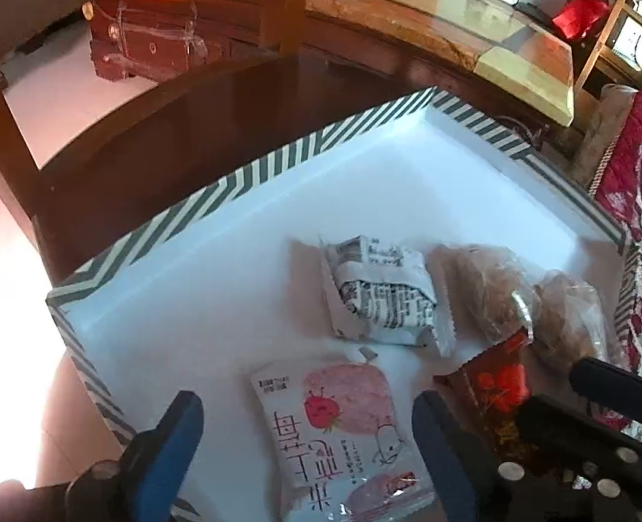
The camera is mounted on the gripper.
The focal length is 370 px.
[INFO] pixel column 221, row 351 depth (from camera): 161 millimeters
[INFO] spatial distance pixel column 292, row 184 to pixel column 221, row 351: 112 millimeters
[INFO] pixel column 321, row 173 observed depth: 236 millimeters
[INFO] extra camera distance pixel column 292, row 184 compared to pixel column 210, row 365: 67 millimeters
[INFO] front-most of pixel column 109, row 104, pixel column 245, row 144: pixel column 245, row 144
